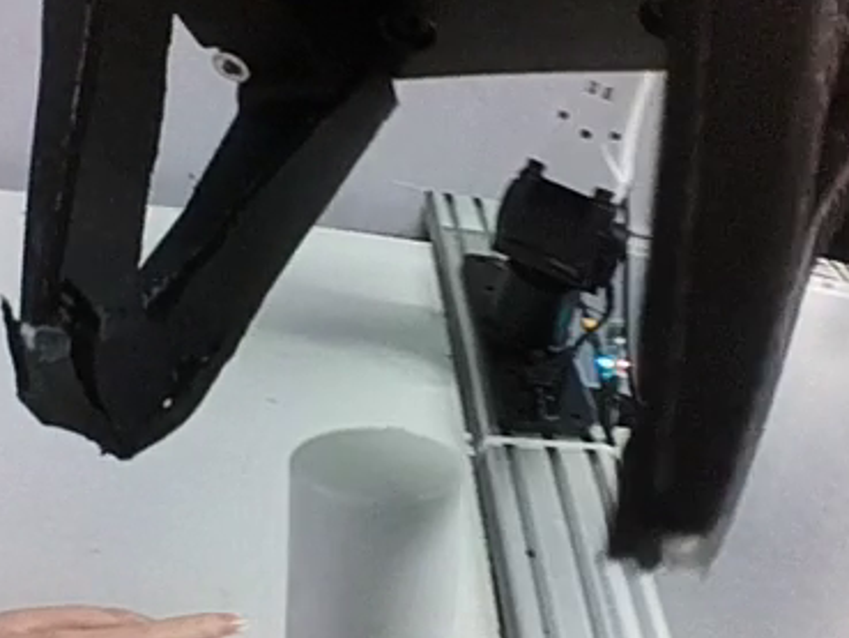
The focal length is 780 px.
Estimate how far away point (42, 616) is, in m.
0.334
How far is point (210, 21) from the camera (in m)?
0.095
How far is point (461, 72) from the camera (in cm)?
11.8
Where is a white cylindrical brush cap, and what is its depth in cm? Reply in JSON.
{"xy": [373, 491], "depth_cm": 6.4}
